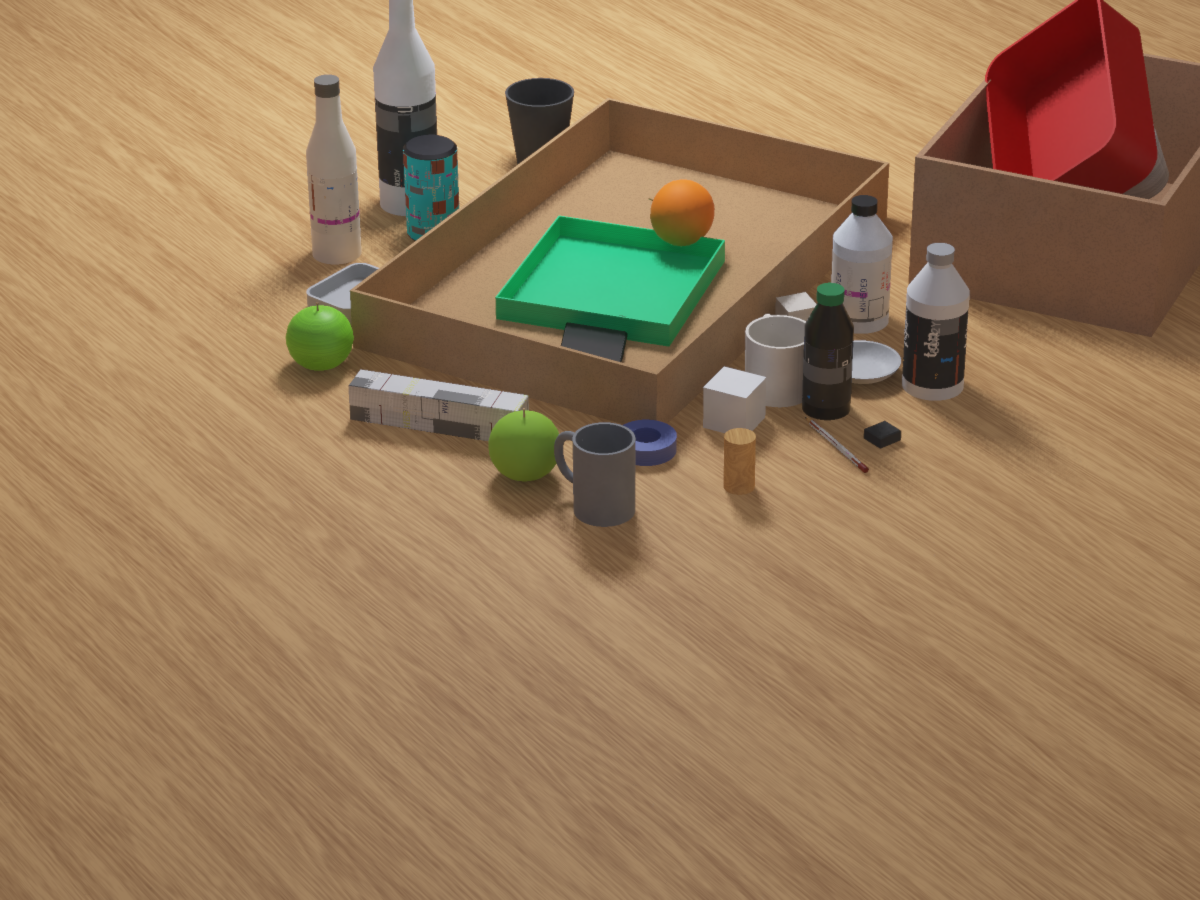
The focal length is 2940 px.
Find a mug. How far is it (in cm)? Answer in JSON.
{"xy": [600, 473], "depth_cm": 303.8}
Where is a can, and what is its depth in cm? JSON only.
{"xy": [429, 182], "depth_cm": 357.1}
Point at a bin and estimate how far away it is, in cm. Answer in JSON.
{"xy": [1074, 101], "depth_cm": 358.0}
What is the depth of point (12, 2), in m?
4.29
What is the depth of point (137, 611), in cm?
294.5
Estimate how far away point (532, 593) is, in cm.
296.7
